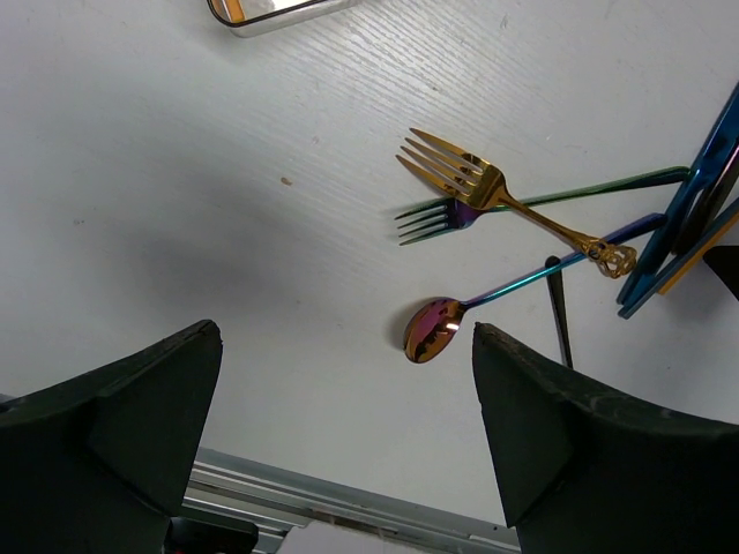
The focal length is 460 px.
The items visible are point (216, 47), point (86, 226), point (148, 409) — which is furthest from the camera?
point (86, 226)

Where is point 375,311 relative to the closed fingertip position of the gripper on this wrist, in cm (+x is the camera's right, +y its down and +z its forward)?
(1.6, 0.4, 16.4)

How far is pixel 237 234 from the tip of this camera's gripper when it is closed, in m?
0.152

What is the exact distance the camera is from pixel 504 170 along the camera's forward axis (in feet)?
0.945

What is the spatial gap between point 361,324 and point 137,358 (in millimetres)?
216

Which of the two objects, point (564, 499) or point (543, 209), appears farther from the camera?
point (543, 209)

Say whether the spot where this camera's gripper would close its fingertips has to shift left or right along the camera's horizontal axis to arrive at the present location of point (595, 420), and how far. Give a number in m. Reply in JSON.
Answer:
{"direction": "right", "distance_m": 0.042}

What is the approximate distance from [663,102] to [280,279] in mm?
270

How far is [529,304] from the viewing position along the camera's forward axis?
13.07 inches

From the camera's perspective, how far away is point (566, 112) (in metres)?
0.279

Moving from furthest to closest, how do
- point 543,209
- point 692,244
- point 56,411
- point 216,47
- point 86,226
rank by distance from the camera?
1. point 692,244
2. point 543,209
3. point 86,226
4. point 216,47
5. point 56,411

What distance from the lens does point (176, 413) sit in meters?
0.114

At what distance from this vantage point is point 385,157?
0.272 meters

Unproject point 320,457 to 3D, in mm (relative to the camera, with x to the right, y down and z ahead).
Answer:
(-32, 140, 360)

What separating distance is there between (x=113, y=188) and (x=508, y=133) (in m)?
0.236

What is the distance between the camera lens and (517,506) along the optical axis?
0.105m

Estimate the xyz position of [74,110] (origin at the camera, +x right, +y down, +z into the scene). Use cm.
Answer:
(-15.1, -9.0, 23.6)

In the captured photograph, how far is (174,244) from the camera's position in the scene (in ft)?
0.896

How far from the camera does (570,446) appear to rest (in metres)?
0.078

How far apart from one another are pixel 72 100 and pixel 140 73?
3.9 cm

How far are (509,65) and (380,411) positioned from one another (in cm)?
25.4

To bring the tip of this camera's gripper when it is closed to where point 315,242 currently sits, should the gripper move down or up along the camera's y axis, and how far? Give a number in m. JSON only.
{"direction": "up", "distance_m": 0.041}

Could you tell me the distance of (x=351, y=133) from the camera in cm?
26.4

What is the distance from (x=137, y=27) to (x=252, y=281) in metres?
0.150

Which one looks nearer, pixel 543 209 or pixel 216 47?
pixel 216 47

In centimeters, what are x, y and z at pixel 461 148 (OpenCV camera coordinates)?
(6.0, -7.9, 27.0)

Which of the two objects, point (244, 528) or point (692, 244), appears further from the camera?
point (244, 528)
